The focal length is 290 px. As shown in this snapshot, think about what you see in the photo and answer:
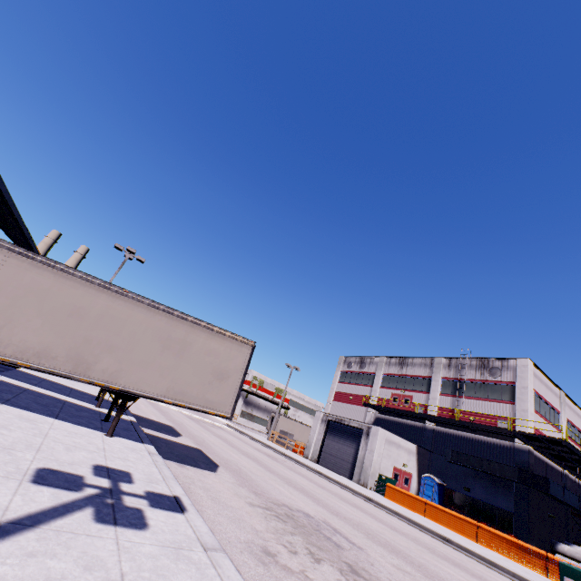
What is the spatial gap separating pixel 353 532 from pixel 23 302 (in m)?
12.2

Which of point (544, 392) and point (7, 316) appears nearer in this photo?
point (7, 316)

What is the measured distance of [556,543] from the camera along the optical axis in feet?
74.1

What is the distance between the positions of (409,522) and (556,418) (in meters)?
23.4

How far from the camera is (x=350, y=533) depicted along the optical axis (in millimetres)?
9422

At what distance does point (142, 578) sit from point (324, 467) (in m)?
29.9

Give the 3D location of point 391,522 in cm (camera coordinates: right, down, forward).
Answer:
(505, 1156, 1448)

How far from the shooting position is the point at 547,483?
2181 cm

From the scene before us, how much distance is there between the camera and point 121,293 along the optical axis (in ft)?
29.4

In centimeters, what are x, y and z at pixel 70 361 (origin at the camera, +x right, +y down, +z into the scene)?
(-607, 196, 801)

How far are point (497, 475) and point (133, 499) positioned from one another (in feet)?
94.3

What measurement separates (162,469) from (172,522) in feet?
9.30

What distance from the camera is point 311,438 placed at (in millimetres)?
31312

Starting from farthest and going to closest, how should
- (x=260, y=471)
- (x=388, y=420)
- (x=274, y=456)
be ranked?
(x=388, y=420) > (x=274, y=456) > (x=260, y=471)

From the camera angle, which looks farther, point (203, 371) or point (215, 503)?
point (203, 371)

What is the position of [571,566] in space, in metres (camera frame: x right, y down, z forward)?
(11.23, 11.05, 11.61)

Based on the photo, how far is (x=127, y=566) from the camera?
10.5ft

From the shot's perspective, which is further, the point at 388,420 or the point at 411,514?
the point at 388,420

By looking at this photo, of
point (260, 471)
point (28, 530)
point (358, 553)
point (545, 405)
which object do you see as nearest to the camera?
point (28, 530)

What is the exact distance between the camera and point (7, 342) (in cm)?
738

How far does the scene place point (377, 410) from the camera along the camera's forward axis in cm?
3581

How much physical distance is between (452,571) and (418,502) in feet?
41.5

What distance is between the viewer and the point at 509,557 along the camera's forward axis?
51.6 feet
